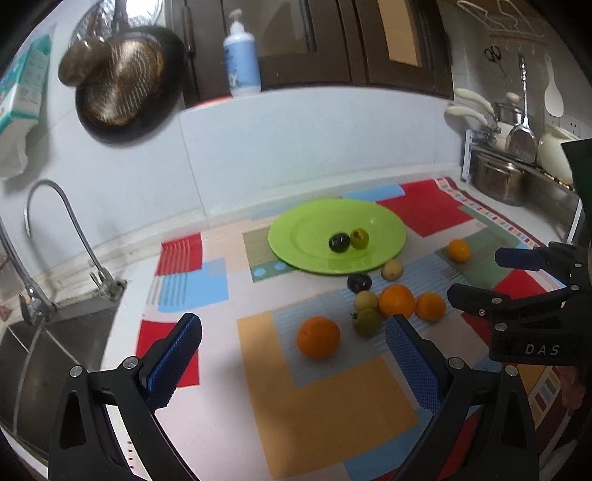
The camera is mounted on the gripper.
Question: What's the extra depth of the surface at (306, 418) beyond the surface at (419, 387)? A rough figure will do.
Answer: 9 cm

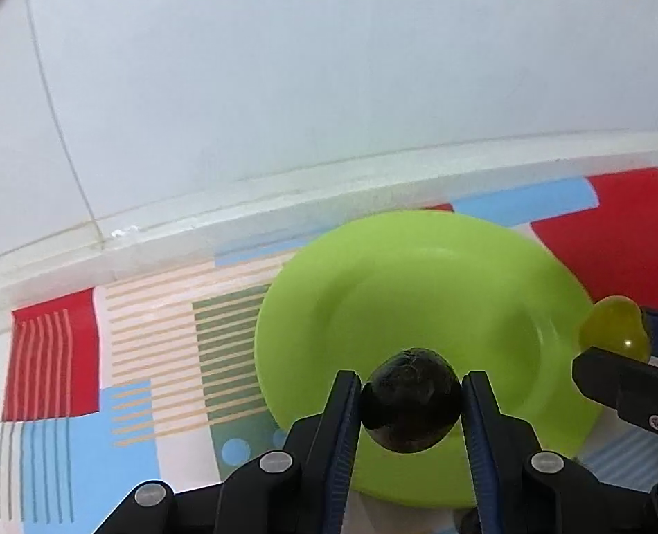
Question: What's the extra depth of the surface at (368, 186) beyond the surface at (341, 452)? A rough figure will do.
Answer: 23 cm

